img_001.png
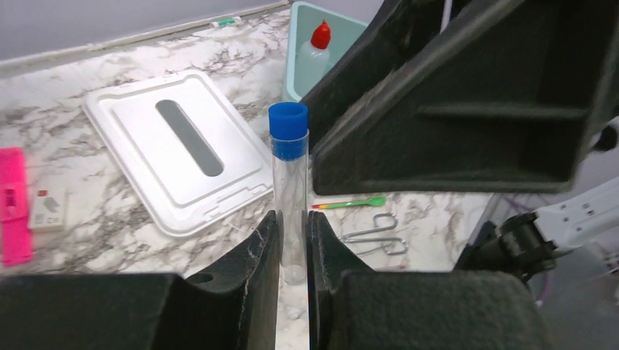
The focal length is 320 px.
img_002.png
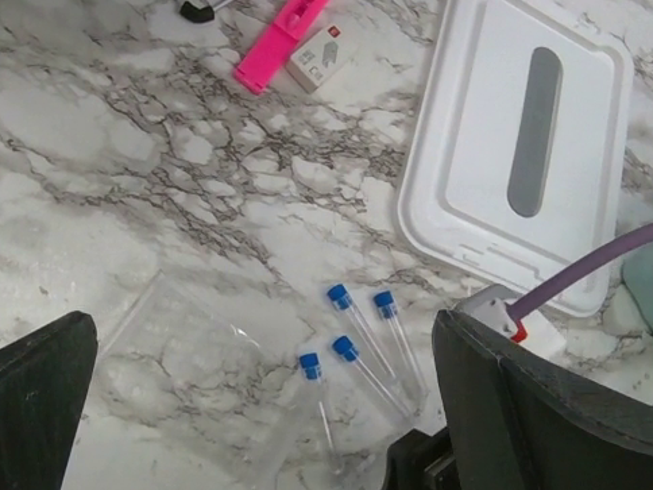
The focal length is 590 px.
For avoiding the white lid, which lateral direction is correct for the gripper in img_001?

right

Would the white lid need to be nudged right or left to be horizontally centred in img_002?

left

